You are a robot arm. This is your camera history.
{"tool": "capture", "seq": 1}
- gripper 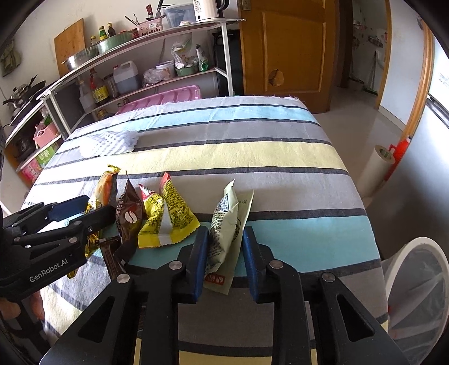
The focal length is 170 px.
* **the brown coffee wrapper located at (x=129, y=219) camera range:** 0.126 metres
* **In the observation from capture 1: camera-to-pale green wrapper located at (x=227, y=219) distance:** 0.113 metres
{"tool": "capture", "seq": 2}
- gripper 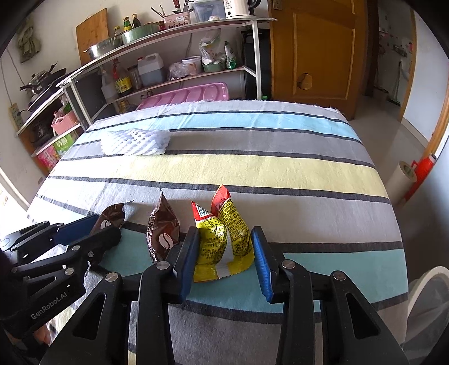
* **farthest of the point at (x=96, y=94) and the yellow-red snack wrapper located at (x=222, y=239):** the point at (x=96, y=94)
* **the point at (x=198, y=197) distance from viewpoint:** 0.155 metres
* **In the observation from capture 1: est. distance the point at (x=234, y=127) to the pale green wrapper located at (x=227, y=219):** 0.150 metres
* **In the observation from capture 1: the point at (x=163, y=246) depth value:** 0.123 metres
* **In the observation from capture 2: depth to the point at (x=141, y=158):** 0.206 metres
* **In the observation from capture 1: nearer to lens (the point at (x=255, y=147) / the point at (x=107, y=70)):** the point at (x=255, y=147)
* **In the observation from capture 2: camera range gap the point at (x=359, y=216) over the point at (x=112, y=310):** 0.077 metres
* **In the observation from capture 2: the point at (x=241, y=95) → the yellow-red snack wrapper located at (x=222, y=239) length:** 1.308 metres
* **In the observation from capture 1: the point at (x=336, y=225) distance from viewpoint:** 0.120 metres
